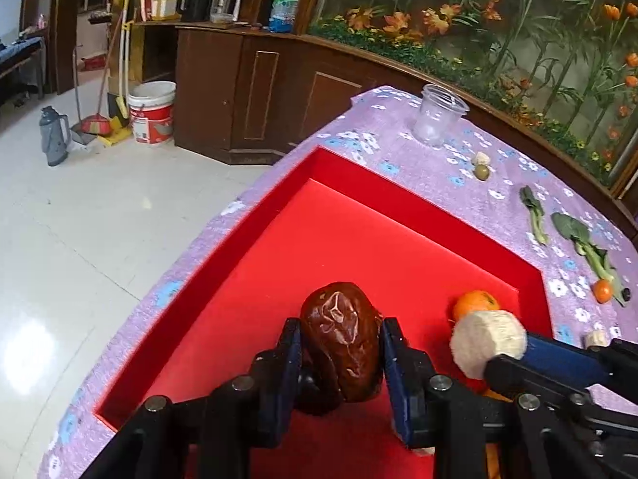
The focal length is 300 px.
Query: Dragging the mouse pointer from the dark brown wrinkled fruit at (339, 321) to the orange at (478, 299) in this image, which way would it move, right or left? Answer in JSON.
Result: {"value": "right"}
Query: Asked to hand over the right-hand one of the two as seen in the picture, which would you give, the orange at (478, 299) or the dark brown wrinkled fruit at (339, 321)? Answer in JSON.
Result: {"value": "the orange"}
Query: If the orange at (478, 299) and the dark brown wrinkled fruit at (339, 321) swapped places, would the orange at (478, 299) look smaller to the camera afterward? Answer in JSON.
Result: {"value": "no"}
